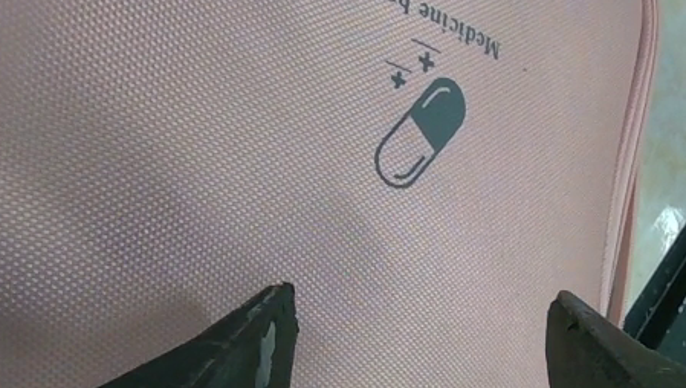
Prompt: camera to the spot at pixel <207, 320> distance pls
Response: The estimated depth of the spot at pixel <207, 320> from the camera is 17.8 cm.

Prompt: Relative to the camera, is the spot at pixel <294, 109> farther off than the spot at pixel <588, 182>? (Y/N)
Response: N

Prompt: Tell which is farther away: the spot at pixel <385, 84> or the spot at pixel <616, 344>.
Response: Of the pair the spot at pixel <385, 84> and the spot at pixel <616, 344>, the one farther out is the spot at pixel <385, 84>.

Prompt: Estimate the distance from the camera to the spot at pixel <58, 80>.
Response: The spot at pixel <58, 80> is at a depth of 15.8 cm.

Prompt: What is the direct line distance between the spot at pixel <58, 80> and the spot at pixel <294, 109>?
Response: The distance of the spot at pixel <58, 80> from the spot at pixel <294, 109> is about 6.0 cm.

